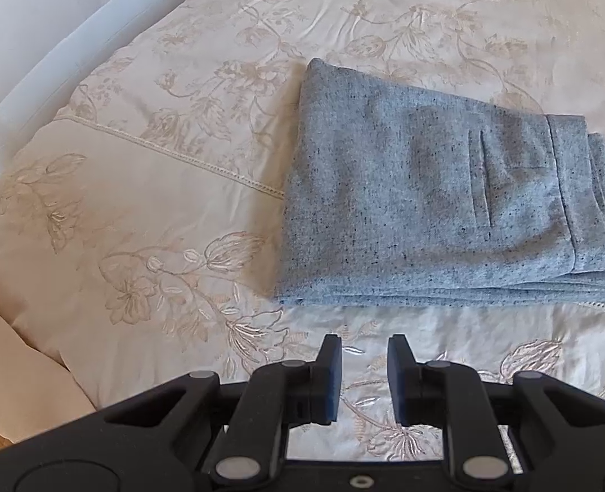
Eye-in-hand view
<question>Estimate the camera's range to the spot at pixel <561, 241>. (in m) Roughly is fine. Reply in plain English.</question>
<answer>The spot at pixel <561, 241> has a depth from the camera of 0.29 meters.</answer>
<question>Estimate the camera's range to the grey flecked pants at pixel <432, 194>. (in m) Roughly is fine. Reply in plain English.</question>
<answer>The grey flecked pants at pixel <432, 194> has a depth from the camera of 0.33 meters.</answer>
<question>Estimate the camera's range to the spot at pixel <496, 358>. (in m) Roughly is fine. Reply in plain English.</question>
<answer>The spot at pixel <496, 358> has a depth from the camera of 0.28 meters.</answer>
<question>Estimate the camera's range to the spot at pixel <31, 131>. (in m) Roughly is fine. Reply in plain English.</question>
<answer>The spot at pixel <31, 131> has a depth from the camera of 1.07 meters.</answer>
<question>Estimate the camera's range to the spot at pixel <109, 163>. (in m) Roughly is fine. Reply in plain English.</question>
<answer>The spot at pixel <109, 163> has a depth from the camera of 0.43 meters.</answer>
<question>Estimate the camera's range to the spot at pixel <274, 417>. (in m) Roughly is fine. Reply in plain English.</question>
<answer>The spot at pixel <274, 417> has a depth from the camera of 0.08 meters.</answer>
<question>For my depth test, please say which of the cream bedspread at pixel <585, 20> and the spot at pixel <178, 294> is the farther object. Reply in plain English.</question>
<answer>Seen from the camera, of the cream bedspread at pixel <585, 20> and the spot at pixel <178, 294> the further one is the cream bedspread at pixel <585, 20>.</answer>
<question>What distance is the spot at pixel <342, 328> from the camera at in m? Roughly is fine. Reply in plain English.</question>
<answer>The spot at pixel <342, 328> is at a depth of 0.31 meters.</answer>
